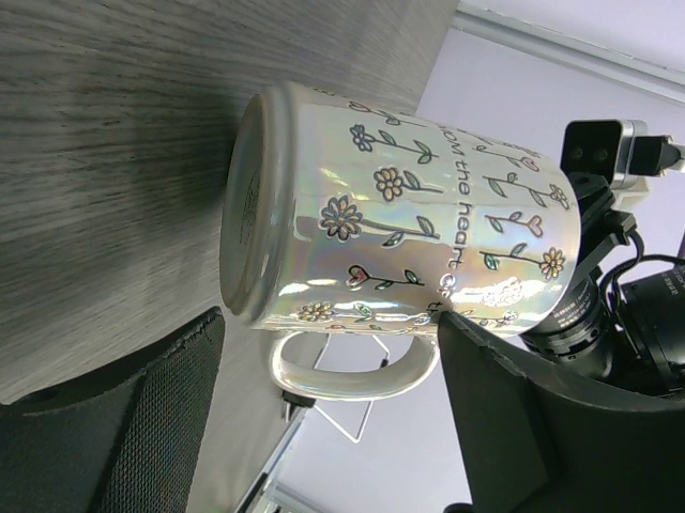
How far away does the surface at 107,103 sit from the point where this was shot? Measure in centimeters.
Somewhere near 10.6 centimeters.

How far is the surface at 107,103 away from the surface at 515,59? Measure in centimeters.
About 63.5 centimeters, straight-line.

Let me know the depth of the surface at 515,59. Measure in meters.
I'd estimate 0.602 meters.

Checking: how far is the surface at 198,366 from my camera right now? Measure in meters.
That's 0.117 meters.

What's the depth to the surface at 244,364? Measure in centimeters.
That's 31.8 centimeters.

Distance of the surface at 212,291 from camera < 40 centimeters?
Yes

